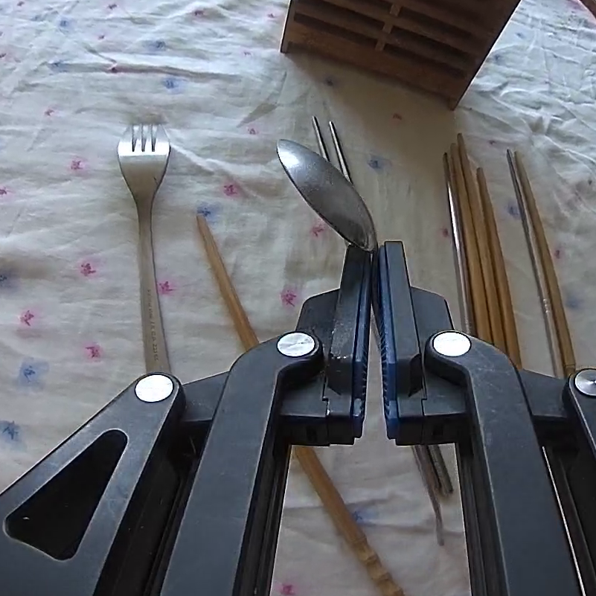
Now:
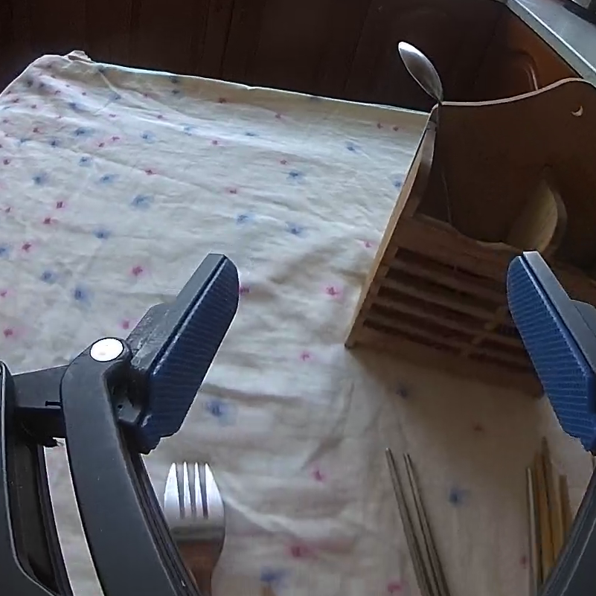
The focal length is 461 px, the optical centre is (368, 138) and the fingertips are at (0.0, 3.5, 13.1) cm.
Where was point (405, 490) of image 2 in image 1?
[328, 146]
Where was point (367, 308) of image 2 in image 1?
[295, 0]
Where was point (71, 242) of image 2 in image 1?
out of view
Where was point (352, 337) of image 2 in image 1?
[285, 38]
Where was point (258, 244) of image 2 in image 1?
out of view
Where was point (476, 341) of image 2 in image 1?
[387, 28]
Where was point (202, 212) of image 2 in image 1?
out of view
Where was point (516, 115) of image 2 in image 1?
out of view
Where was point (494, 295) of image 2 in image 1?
out of view
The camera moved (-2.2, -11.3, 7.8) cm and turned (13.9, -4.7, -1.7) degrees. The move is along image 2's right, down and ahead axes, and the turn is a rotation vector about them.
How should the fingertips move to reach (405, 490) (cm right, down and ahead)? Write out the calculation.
In image 1: (328, 146)
Lens distortion: too large to triangulate
Depth by eye ≈ 19.1 cm
Right of the camera ≈ 2.0 cm
Down from the camera ≈ 18.7 cm
Offset = (right, down, depth) − fingertips = (2.0, 18.7, 19.1) − (0.0, 3.5, 13.1) = (2.0, 15.2, 6.0) cm
If I closed now, would that point be between the fingertips? no
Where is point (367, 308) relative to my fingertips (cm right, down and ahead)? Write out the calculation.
In image 1: (295, 0)
Lens distortion: too large to triangulate
Depth by eye ≈ 24.1 cm
Right of the camera ≈ 0.0 cm
Down from the camera ≈ 9.3 cm
Offset = (right, down, depth) − fingertips = (0.0, 9.3, 24.1) − (0.0, 3.5, 13.1) = (0.0, 5.8, 11.0) cm
If I closed now, would that point be between the fingertips? no
